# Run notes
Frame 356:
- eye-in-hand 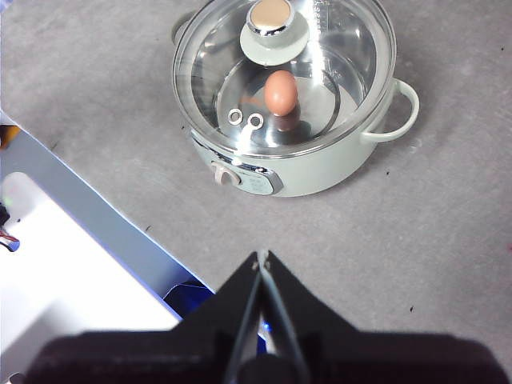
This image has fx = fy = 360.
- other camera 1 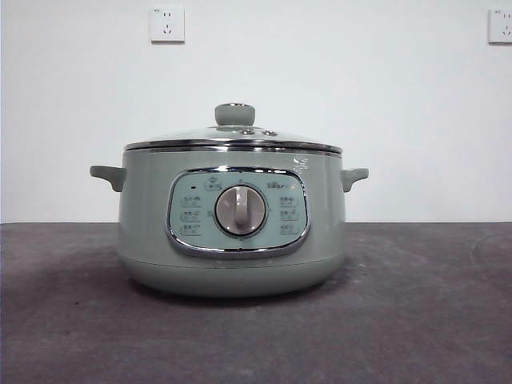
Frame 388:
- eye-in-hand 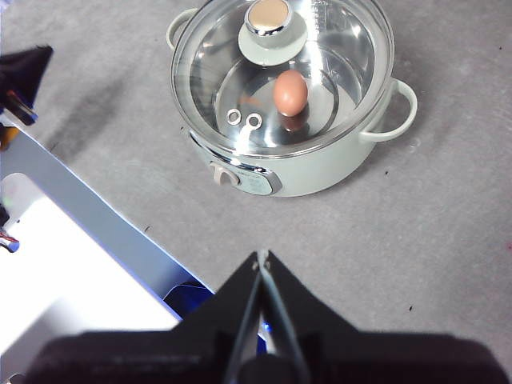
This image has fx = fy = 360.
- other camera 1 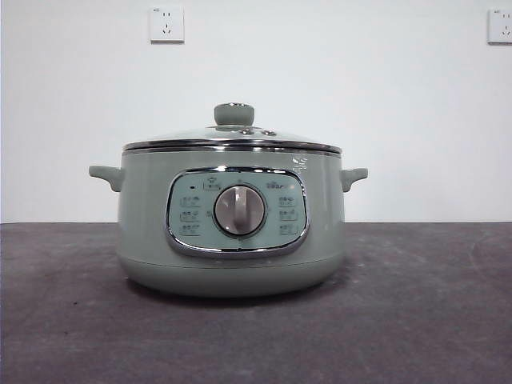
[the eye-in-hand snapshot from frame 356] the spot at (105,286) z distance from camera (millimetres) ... 470
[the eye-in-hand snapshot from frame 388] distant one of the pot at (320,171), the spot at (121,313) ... spot at (121,313)
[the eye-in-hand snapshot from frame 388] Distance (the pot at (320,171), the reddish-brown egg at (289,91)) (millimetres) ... 91
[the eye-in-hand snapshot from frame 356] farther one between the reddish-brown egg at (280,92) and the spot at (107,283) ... spot at (107,283)
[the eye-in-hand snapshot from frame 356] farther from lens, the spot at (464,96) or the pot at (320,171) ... spot at (464,96)
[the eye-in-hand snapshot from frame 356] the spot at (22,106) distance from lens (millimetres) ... 612
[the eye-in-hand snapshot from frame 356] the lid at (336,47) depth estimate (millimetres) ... 443
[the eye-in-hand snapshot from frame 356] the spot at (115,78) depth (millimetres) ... 599
